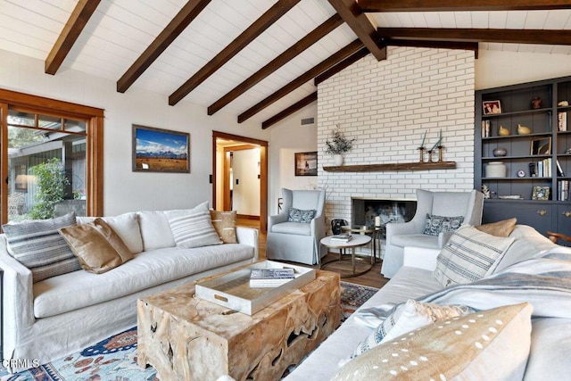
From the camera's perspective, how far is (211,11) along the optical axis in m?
3.29

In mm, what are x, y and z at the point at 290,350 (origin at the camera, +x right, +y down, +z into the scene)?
(26, 858, 1607)

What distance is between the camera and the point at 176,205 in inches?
188

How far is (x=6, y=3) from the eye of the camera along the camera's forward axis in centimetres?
261

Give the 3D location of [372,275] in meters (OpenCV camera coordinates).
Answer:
(1.03, 1.00, 3.54)

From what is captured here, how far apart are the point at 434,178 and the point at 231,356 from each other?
3962 millimetres

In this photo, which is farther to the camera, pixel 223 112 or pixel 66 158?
pixel 223 112

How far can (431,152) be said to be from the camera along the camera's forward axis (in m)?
4.27

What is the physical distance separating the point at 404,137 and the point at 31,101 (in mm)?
4718

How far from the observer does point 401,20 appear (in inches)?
150

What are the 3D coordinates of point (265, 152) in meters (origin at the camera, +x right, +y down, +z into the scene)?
(-0.45, -0.87, 6.77)

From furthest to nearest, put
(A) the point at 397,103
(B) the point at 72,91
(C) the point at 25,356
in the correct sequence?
1. (A) the point at 397,103
2. (B) the point at 72,91
3. (C) the point at 25,356

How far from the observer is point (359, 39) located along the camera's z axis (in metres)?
4.41

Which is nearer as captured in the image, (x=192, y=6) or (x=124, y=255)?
(x=124, y=255)

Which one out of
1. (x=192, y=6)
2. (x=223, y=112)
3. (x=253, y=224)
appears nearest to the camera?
(x=192, y=6)

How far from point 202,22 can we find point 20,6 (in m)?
1.63

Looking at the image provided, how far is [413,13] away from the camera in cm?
358

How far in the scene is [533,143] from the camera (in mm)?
3854

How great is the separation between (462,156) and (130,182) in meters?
4.59

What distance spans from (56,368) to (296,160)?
527 centimetres

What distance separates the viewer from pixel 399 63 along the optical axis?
456 centimetres

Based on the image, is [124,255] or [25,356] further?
[124,255]

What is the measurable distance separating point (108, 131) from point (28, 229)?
218cm
